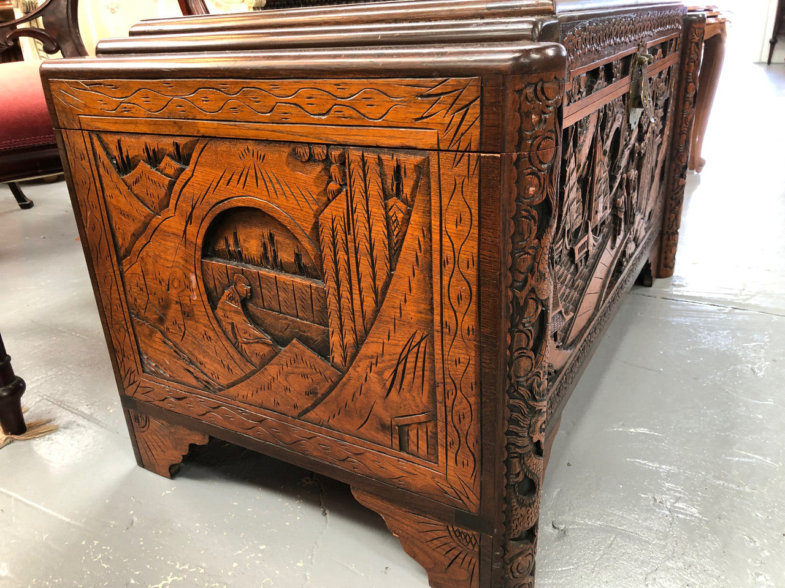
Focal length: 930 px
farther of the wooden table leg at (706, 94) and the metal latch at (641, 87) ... the wooden table leg
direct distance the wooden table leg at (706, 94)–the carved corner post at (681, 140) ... 3 feet
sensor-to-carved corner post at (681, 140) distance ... 6 feet
